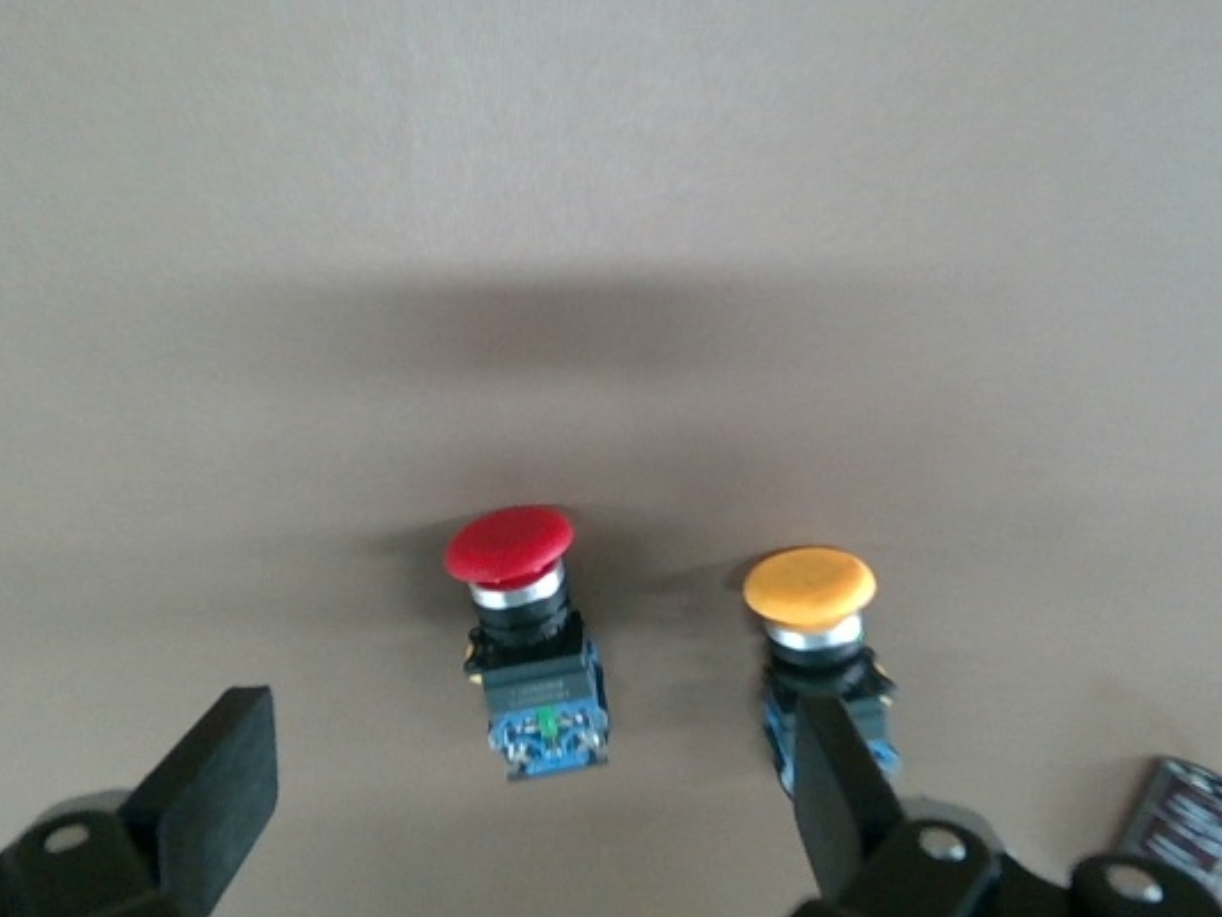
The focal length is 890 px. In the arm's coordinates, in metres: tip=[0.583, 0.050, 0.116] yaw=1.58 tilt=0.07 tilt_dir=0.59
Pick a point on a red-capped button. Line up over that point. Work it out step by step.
Red-capped button: pixel (507, 549)
Spot straight below the gripper: (548, 533)
Error right in the image: about -0.011 m
Error up in the image: about -0.004 m
Image right, in the arm's axes = (cos(yaw), sin(yaw)) = (cos(1.58), sin(1.58)) = (-0.009, 1.000)
Image up, in the arm's axes = (-sin(yaw), cos(yaw)) = (-1.000, -0.009)
Move = error right * image right + error up * image up = -0.011 * (-0.009, 1.000) + (-0.004) * (-1.000, -0.009) = (0.004, -0.011) m
Target = tip + move = (0.583, 0.050) + (0.004, -0.011) = (0.587, 0.039) m
Length of the move = sqrt(0.004^2 + (-0.011)^2) = 0.012 m
Already lined up (within 0.02 m)? 0.012 < 0.02, so yes
